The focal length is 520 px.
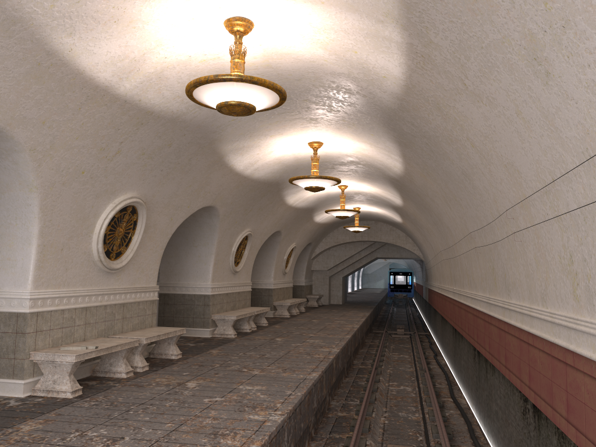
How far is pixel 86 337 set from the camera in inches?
285

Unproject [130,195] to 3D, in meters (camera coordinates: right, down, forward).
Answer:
(-2.47, -0.42, 7.63)

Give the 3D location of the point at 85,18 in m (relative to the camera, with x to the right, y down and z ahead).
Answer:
(-1.90, -1.83, 4.62)

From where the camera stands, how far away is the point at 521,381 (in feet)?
18.0

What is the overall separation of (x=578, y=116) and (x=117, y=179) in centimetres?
593

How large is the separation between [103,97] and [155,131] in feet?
4.32

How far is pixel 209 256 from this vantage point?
12021 mm

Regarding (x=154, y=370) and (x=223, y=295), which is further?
(x=223, y=295)

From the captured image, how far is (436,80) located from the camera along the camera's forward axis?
4749 millimetres

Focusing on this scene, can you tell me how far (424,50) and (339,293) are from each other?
2254cm

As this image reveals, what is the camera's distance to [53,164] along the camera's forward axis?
5.92 meters

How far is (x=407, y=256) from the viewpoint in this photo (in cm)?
2585

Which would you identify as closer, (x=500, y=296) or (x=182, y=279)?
(x=500, y=296)

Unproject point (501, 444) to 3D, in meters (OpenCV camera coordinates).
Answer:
(2.79, 3.03, 7.09)

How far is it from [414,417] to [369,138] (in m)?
5.24

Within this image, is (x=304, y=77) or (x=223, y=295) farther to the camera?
(x=223, y=295)

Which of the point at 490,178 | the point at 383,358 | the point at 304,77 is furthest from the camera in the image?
the point at 383,358

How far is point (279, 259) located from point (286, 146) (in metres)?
8.71

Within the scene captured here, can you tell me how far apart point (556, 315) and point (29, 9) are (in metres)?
4.96

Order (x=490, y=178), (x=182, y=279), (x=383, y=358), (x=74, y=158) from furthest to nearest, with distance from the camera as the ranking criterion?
(x=383, y=358)
(x=182, y=279)
(x=74, y=158)
(x=490, y=178)

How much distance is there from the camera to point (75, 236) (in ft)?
22.4

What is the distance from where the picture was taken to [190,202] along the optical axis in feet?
31.6

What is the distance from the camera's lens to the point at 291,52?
586 cm
